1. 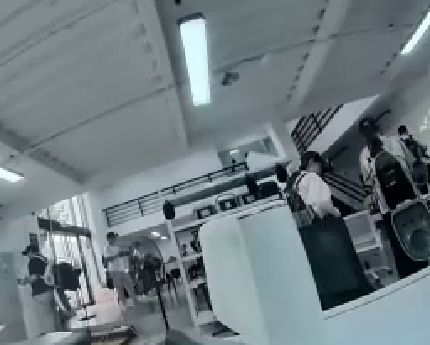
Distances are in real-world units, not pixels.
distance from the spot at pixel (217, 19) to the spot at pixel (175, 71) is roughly 0.71 m
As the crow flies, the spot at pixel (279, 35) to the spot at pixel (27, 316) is 5.67 m.
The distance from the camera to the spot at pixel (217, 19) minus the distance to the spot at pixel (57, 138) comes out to -0.51 m.
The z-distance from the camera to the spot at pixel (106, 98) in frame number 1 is 2.67 m.
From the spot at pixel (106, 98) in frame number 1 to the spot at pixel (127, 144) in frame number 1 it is 1.17 m.
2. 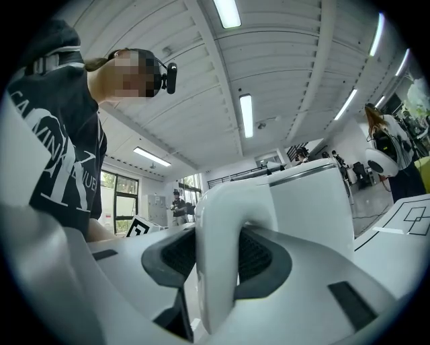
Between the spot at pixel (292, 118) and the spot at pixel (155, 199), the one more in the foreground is the spot at pixel (292, 118).
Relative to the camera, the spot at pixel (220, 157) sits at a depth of 3.96 m.
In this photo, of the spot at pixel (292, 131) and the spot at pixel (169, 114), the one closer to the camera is the spot at pixel (169, 114).
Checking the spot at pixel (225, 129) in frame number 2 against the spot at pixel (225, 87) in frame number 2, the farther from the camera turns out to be the spot at pixel (225, 129) in frame number 2.
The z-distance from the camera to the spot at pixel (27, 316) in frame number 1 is 3.15 m.
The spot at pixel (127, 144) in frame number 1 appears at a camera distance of 3.75 m.
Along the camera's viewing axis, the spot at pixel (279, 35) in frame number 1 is 2.92 m out.
